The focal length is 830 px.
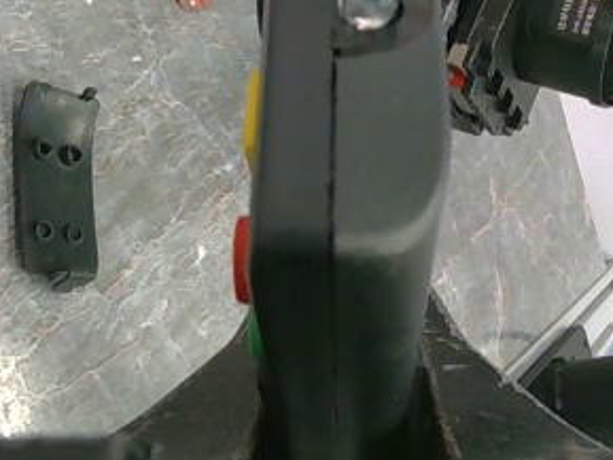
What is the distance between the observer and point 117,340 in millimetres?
268

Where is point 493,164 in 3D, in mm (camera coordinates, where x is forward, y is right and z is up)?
(585, 133, 47)

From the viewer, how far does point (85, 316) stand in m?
0.26

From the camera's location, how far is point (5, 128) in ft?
0.82

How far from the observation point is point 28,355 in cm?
24.1

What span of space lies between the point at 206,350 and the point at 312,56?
0.822ft

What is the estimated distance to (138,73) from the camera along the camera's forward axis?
0.30 meters

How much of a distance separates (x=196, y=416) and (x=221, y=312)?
230mm

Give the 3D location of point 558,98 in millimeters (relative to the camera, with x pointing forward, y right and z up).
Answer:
(783, 244, 127)

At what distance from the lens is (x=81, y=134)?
0.26 meters

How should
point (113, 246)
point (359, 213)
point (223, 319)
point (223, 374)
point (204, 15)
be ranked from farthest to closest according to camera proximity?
1. point (204, 15)
2. point (223, 319)
3. point (113, 246)
4. point (223, 374)
5. point (359, 213)

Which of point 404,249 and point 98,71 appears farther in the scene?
point 98,71

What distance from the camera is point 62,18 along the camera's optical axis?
27.7cm

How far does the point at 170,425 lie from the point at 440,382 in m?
0.03

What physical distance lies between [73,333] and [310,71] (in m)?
0.21

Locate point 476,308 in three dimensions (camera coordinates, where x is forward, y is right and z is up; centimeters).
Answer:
(50.5, 10.4, -4.8)

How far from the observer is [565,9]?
314 mm

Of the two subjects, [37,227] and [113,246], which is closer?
[37,227]

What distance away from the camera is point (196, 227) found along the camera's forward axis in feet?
1.02

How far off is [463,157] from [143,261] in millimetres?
306

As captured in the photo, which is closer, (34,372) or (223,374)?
(223,374)

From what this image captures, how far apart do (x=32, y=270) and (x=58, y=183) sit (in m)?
0.03

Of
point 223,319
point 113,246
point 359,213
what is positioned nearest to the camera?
point 359,213
